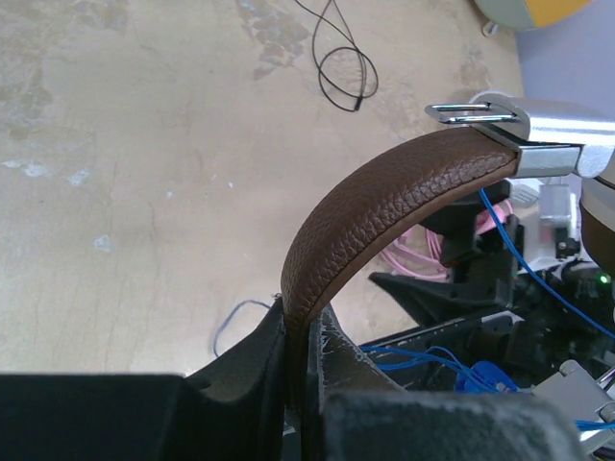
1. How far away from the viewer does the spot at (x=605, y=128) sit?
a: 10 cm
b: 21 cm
a
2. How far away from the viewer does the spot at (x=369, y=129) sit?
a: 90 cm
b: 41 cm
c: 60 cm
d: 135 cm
c
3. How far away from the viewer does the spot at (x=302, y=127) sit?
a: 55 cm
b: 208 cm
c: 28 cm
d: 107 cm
a
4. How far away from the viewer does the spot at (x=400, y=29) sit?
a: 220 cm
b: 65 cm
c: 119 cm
b
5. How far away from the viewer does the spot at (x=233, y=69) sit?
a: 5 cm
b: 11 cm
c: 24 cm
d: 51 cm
d
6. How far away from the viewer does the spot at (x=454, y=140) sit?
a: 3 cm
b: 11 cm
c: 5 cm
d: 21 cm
b
